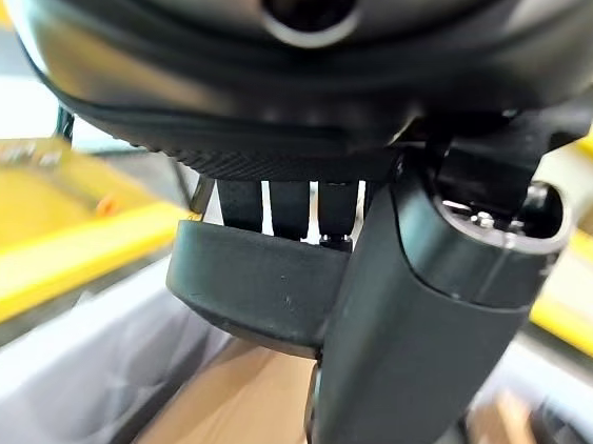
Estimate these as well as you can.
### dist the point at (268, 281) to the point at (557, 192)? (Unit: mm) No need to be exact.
approximately 81 mm

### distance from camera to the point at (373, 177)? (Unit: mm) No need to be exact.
approximately 83 mm

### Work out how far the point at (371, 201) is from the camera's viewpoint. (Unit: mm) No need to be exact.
approximately 86 mm

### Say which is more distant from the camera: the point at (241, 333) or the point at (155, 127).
the point at (241, 333)

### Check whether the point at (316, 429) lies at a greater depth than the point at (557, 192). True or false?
true

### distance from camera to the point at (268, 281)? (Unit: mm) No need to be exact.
approximately 106 mm

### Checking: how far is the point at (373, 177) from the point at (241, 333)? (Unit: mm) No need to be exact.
approximately 66 mm

